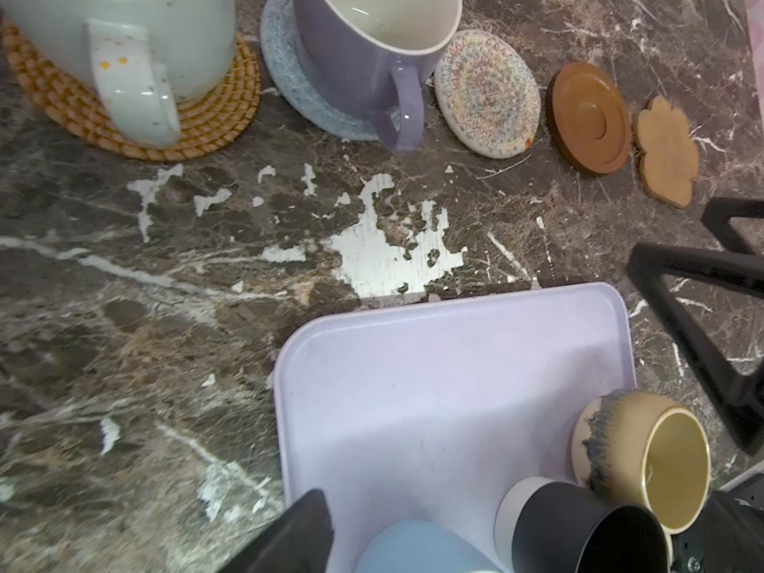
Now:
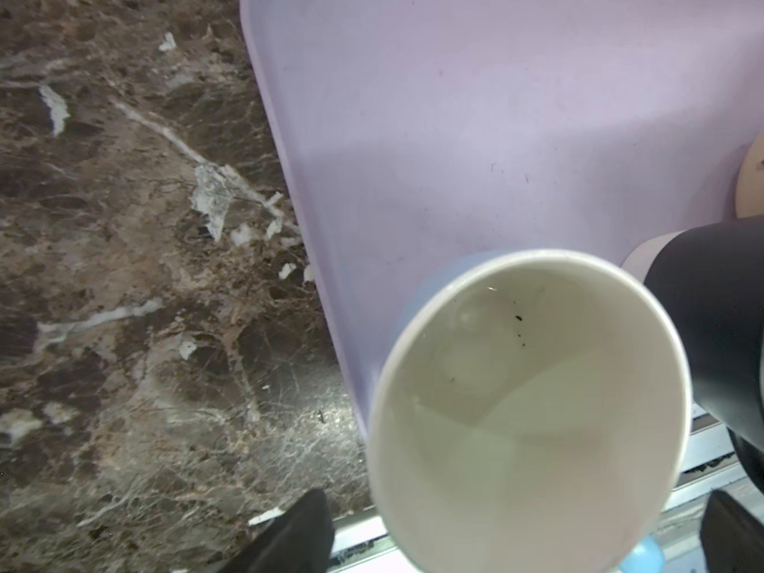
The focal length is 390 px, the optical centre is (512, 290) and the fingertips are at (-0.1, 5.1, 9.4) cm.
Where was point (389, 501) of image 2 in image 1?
out of view
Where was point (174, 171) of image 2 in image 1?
[191, 470]
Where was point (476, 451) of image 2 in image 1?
out of view
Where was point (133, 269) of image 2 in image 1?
[136, 554]
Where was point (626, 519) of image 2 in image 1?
out of view
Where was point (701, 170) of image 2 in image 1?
[552, 430]
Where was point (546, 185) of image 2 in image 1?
[455, 452]
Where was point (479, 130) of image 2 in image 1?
[414, 419]
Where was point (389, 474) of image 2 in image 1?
out of view
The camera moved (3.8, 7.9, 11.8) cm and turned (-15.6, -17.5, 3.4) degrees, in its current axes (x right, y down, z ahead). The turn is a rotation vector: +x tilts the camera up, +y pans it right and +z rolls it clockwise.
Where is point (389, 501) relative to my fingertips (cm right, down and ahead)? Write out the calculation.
In image 1: out of view, so can't triangulate
Estimated depth ≈ 8.6 cm
Right of the camera ≈ -2.7 cm
Down from the camera ≈ 4.3 cm
From the fingertips = (right, down, depth) - fingertips = (-2.7, 4.3, 8.6) - (-0.1, 5.1, 9.4) = (-2.6, -0.8, -0.8) cm
If I closed now, would that point be between the fingertips? maybe
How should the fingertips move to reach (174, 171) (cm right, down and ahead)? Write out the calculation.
In image 1: (191, 470)
Lens distortion: small
Corrected for the turn = (191, 470) rotated by (15.6, 17.5, -3.4) degrees = (376, 346)
Disparity in x = 376 - 174 = 202 px
Pixels from centre = 376 - 512 = -136 px
Depth = (focal length × move right - pixels from centre × move ahead) / disparity = (390 × 3.8 - (-136) × 11.8) / 202 = (1482 - (-1604.8)) / 202 = 3086.8 / 202 = 15.3 cm
Right of the camera ≈ -13.3 cm
Down from the camera ≈ -4.3 cm
From the fingertips = (right, down, depth) - fingertips = (-13.3, -4.3, 15.3) - (-0.1, 5.1, 9.4) = (-13.2, -9.4, 5.9) cm
If I closed now, would that point be between the fingertips? no
